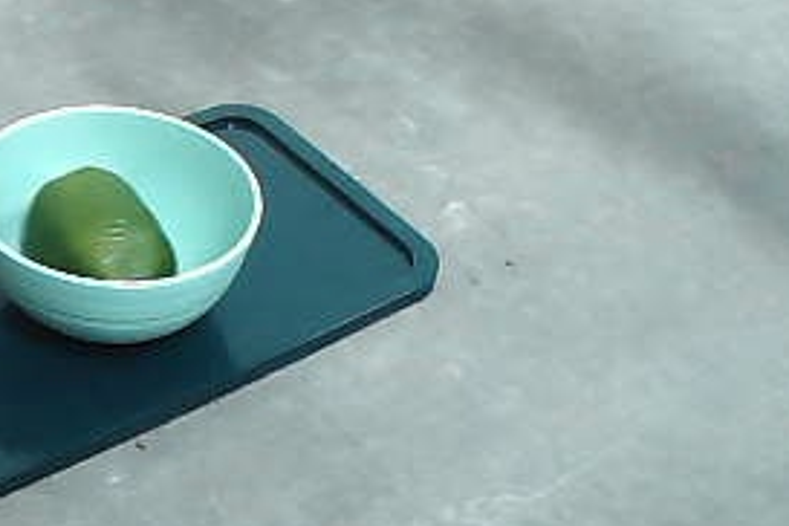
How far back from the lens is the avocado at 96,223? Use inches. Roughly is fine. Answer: Maybe 21 inches.
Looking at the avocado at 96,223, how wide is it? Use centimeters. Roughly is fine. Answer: Around 5 centimeters across.
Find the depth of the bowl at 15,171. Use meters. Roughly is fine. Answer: Its depth is about 0.55 meters.
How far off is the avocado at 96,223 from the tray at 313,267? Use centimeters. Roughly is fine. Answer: I'd say 12 centimeters.
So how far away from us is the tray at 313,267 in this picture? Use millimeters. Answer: It's about 604 millimeters away.
